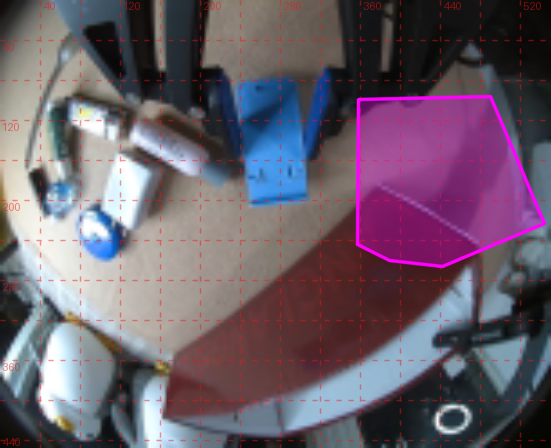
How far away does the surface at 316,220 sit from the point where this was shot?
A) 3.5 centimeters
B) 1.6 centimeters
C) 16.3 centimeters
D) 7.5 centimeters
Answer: C) 16.3 centimeters
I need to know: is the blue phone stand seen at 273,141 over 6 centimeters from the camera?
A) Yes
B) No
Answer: A) Yes
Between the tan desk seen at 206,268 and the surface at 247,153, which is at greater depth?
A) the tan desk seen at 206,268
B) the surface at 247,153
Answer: A) the tan desk seen at 206,268
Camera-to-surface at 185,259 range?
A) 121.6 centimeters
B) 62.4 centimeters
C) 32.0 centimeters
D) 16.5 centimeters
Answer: D) 16.5 centimeters
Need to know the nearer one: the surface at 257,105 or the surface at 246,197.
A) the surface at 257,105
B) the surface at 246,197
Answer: A) the surface at 257,105
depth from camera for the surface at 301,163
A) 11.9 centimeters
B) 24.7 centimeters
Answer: A) 11.9 centimeters
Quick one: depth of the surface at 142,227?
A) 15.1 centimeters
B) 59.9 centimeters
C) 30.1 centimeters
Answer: A) 15.1 centimeters
